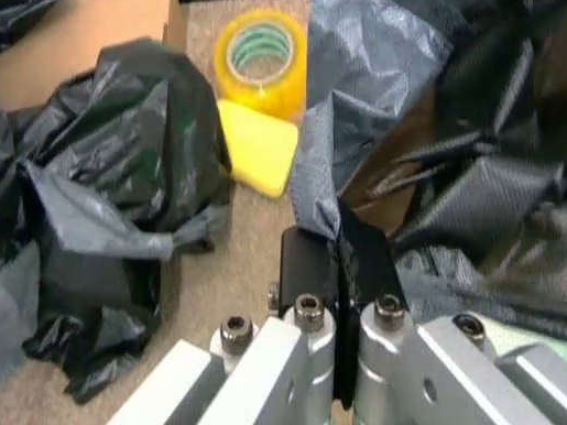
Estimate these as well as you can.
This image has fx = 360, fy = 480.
farther from camera: the lumpy black bag at x=122, y=171 than the yellow sponge at x=259, y=148?
No.
How far is pixel x=202, y=45 beyond pixel x=156, y=255 as seen from the camera, in inches? A rough figure will do.
9
Between the lumpy black bag at x=122, y=171 and the yellow sponge at x=259, y=148, how far is it, in inches? A rough figure will do.
6
Guess how far pixel x=74, y=385 is from the lens. [inches] A rough figure will do.
14
